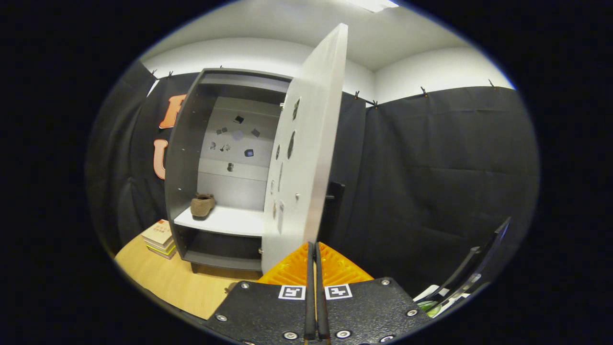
For this image, determine the depth of the spot at pixel x=371, y=138. No need to be exact. Don't use digits.
Answer: one thousand one hundred thirty-seven millimetres
Does the shoe cabinet at x=184, y=158 lie beyond 1000 millimetres of the camera?
Answer: nope
need distance the shoe cabinet at x=184, y=158 to the spot at pixel x=371, y=138
No need to be exact. Don't use digits.
Answer: one thousand two hundred five millimetres
